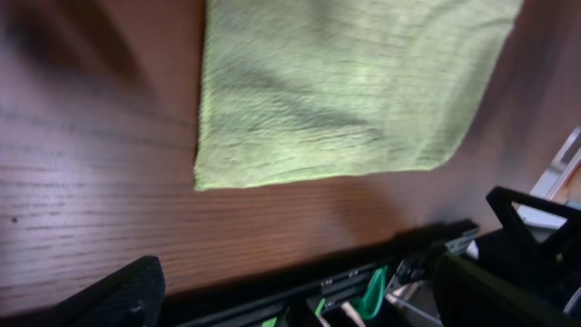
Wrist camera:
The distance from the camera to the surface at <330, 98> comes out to 203 mm.
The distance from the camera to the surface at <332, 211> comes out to 273 mm.
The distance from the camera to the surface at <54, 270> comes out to 149 mm.
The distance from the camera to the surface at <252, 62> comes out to 156 mm.
